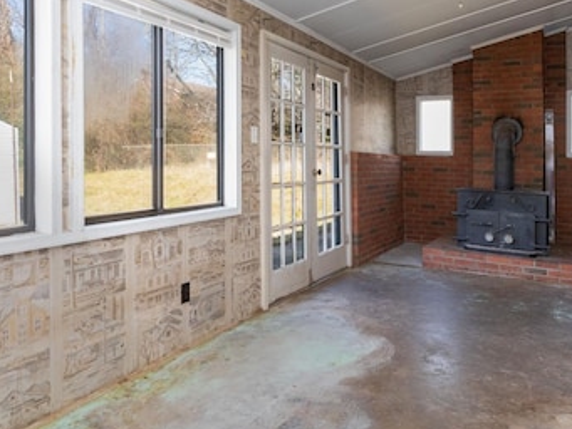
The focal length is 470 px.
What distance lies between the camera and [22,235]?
2.24 metres

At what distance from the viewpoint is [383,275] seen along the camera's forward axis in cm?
496

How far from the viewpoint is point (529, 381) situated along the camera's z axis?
8.54 feet

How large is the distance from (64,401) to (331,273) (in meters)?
2.97

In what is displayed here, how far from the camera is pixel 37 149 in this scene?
2.28 m

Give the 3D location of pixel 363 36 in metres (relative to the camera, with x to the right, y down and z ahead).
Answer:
(0.80, -1.84, 4.64)

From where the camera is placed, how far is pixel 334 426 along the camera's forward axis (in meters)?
2.23

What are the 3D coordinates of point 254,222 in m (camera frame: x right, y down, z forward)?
(-0.23, 0.04, 3.76)

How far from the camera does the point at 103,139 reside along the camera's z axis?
2.61 meters

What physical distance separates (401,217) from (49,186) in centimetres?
517

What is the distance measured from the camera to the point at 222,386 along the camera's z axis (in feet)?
8.73

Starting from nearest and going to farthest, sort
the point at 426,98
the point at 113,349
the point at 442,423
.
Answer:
the point at 442,423 → the point at 113,349 → the point at 426,98

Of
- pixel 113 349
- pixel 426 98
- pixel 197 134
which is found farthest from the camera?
pixel 426 98

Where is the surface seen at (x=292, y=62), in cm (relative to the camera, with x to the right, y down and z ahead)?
(7, -138, 414)

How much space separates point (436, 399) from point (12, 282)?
2072 millimetres

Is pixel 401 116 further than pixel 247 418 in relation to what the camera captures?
Yes

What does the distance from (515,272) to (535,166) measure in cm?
158

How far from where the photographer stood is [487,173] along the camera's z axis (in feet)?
18.7

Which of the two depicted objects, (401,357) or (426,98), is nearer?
(401,357)

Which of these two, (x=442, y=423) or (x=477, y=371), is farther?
(x=477, y=371)

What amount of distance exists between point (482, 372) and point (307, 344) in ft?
3.55

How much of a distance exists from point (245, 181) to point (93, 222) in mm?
1276

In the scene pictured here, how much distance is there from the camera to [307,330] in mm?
3436
